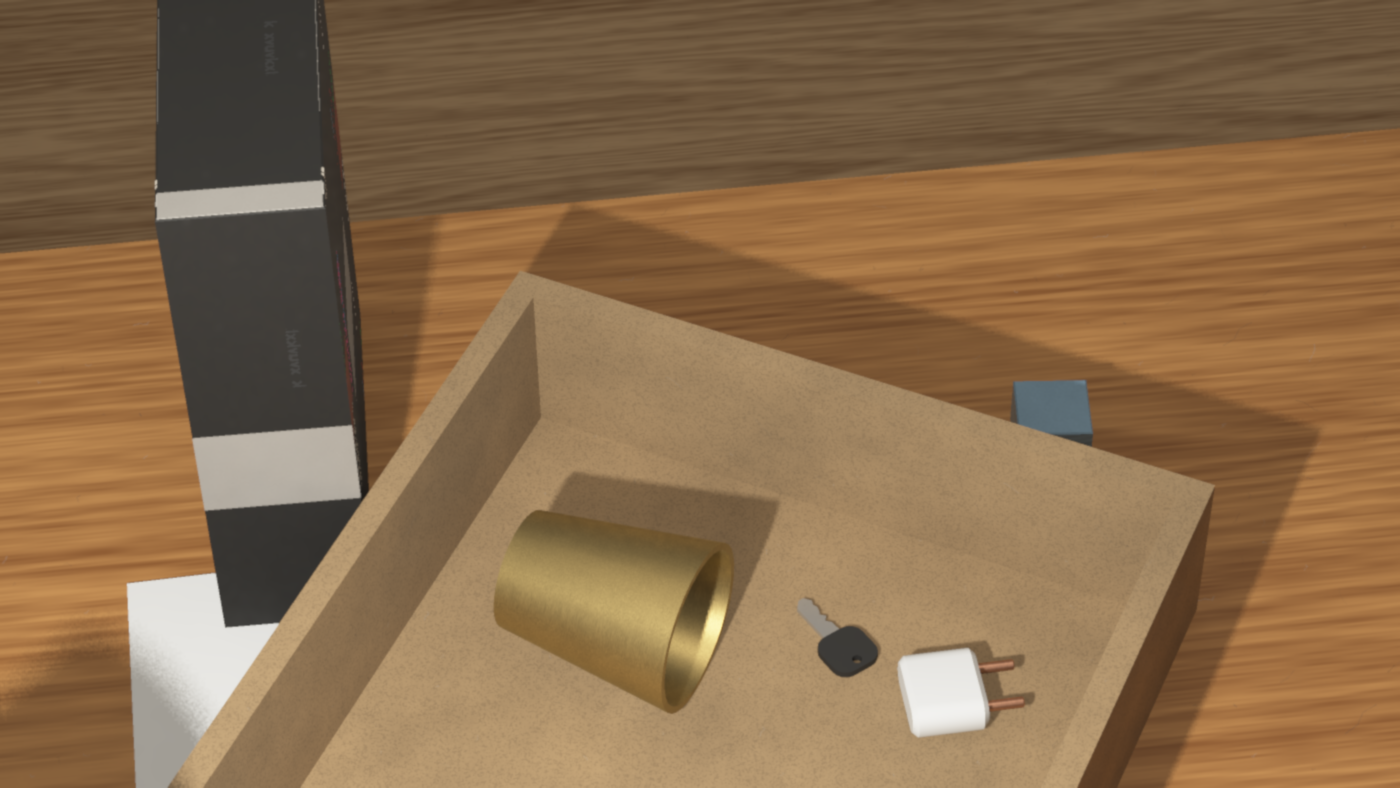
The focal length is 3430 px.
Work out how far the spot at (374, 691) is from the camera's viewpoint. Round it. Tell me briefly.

Roughly 1.4 m from the viewpoint.

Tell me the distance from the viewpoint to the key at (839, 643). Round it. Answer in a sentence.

I'd say 1.4 m.

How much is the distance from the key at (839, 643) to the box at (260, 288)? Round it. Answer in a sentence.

It comes to 0.3 m.

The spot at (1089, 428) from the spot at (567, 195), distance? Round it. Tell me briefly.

About 1.4 m, straight-line.

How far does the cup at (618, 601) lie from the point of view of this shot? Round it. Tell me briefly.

Around 1.3 m.

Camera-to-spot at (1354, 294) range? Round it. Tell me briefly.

Close to 1.5 m.

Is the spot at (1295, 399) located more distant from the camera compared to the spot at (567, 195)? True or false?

False

